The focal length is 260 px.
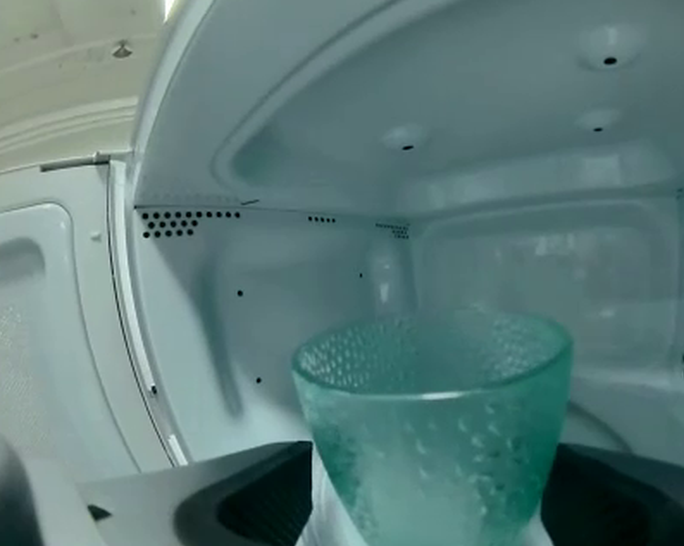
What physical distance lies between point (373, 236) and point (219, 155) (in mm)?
188

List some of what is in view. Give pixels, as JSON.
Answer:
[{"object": "cup", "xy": [435, 434]}]

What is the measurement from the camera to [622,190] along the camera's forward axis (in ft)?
0.41

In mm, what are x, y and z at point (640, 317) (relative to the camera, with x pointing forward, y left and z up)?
(125, -246, -27)

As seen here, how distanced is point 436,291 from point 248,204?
0.691 ft

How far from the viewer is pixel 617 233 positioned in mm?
143

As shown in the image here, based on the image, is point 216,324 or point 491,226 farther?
point 491,226

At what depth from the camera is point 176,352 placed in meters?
0.14

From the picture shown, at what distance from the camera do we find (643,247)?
12.4cm

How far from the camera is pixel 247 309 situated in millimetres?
176

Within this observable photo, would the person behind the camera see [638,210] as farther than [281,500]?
Yes

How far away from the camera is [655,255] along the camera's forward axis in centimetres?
11.6

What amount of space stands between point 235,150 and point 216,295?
0.09 m

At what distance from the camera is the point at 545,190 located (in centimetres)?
16.6

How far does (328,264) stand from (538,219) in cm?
19.9

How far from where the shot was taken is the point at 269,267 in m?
0.19

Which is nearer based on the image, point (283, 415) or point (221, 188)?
point (221, 188)

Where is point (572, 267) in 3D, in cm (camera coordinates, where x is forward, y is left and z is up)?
(17.5, -20.3, 1.3)
